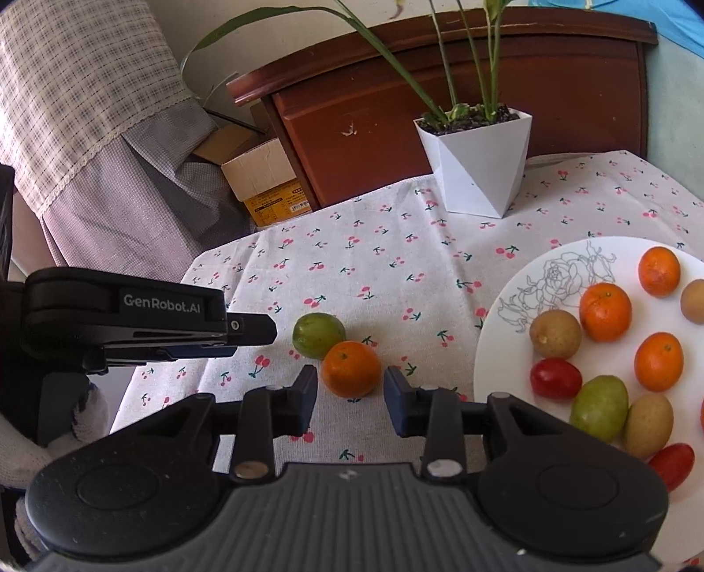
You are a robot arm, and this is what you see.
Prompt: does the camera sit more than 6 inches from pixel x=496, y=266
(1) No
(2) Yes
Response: 2

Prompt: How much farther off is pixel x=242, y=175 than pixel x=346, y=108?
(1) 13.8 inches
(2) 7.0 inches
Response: 2

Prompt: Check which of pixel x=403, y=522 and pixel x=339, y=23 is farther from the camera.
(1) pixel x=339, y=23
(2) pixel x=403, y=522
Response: 1

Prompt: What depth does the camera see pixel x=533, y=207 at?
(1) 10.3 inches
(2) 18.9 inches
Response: 1

